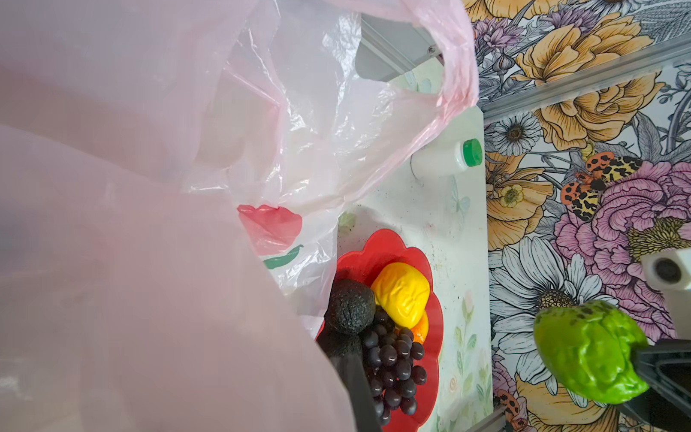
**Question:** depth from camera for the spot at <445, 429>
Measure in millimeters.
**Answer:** 510 mm

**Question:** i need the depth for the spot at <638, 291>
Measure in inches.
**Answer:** 23.2 in

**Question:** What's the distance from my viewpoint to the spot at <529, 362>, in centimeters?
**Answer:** 69.8 cm

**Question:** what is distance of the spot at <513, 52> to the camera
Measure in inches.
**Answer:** 25.7 in

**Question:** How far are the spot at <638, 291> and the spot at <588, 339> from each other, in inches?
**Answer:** 22.3 in

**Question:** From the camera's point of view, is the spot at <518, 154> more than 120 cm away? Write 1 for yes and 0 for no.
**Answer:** 0

